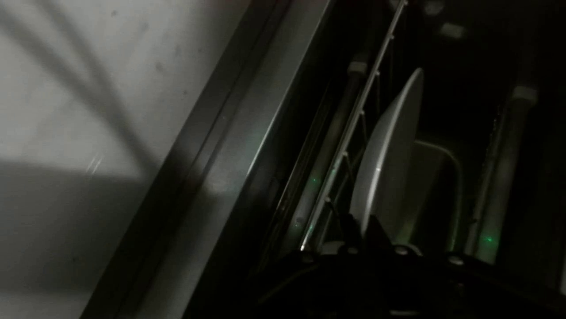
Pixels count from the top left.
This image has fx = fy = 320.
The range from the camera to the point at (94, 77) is 12.3 cm.
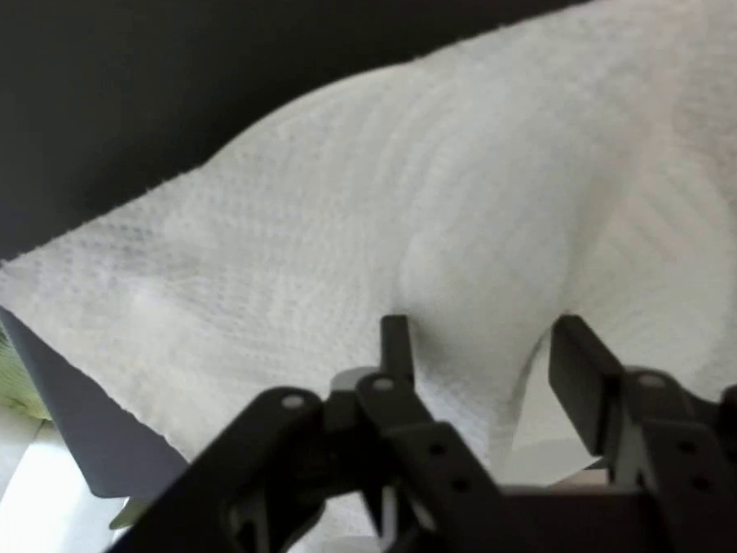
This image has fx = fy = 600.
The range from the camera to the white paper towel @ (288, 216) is 15.1 cm.
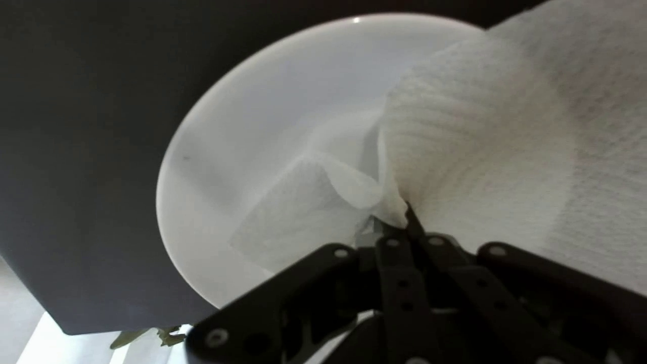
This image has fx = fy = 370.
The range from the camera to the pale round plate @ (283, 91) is 12.8 cm.
